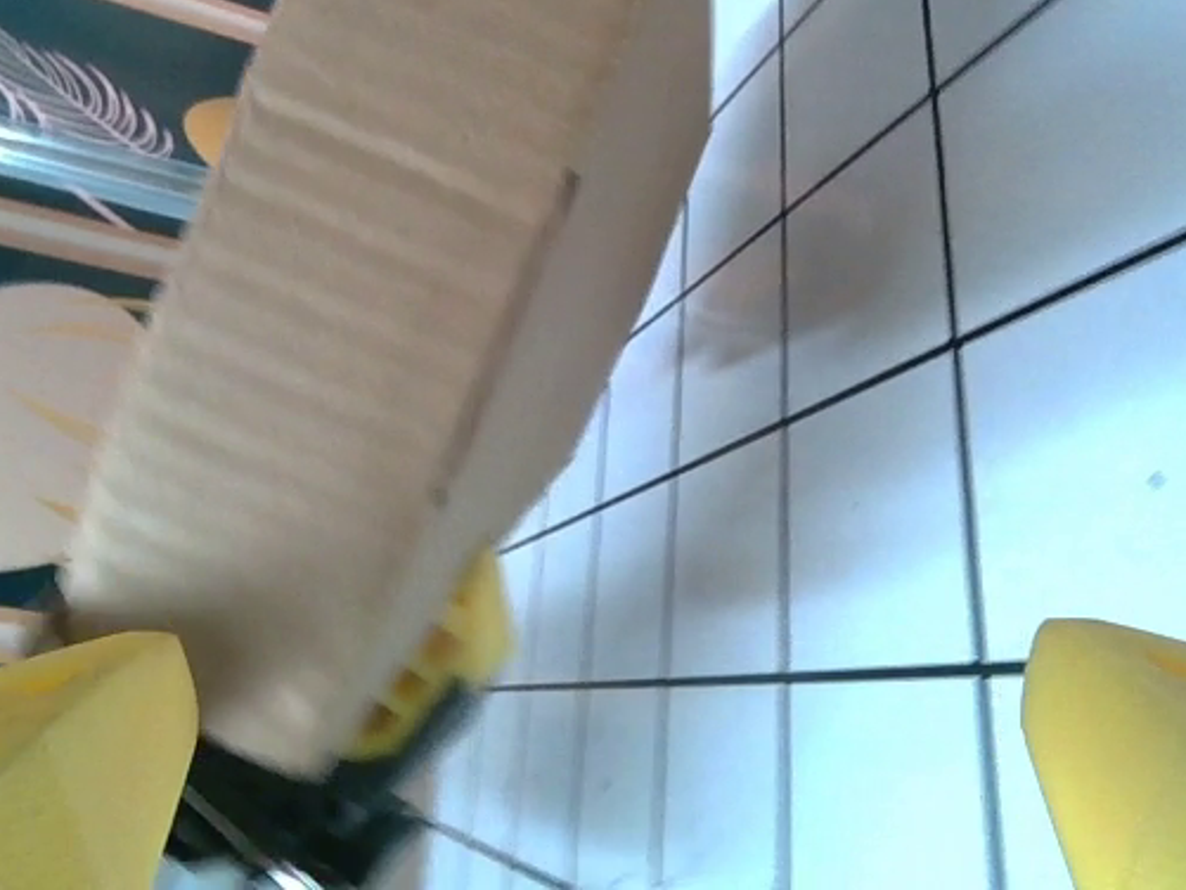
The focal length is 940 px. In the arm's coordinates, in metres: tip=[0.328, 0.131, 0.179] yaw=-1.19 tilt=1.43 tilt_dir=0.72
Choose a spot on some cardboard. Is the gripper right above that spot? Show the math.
Cardboard: at (429, 233)
Spot straight below the gripper: right of the picture
Gap right in the picture ~ -0.013 m
Gap up in the picture ~ 0.071 m
Picture right, in the arm's axes = (cos(yaw), sin(yaw)) = (cos(-1.19), sin(-1.19)) = (0.372, -0.928)
Picture up, in the arm's axes = (-sin(yaw), cos(yaw)) = (0.928, 0.372)
Move = gap right * picture right + gap up * picture up = -0.013 * (0.372, -0.928) + 0.071 * (0.928, 0.372) = (0.061, 0.038) m
Goal = tip + move = (0.328, 0.131) + (0.061, 0.038) = (0.389, 0.169) m
Distance to move = sqrt(0.061**2 + 0.038**2) = 0.072 m
Lined up (within 0.02 m)? 0.072 >= 0.02, so no
